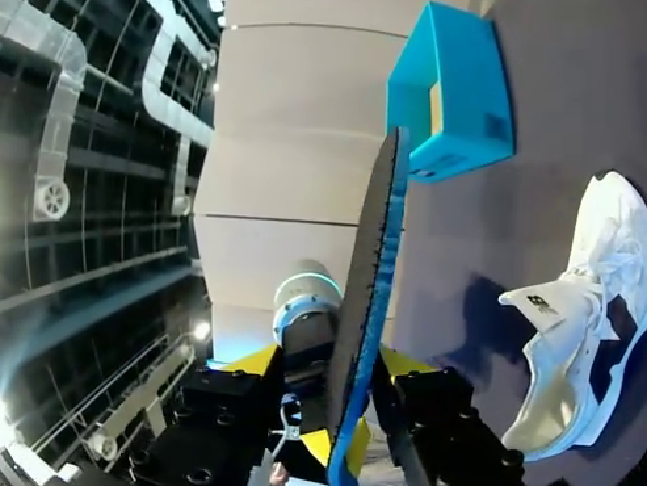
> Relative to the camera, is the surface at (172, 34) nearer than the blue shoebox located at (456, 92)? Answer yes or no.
no
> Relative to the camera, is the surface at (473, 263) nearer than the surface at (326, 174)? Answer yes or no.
yes
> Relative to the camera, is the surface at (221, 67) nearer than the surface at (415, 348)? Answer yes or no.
no
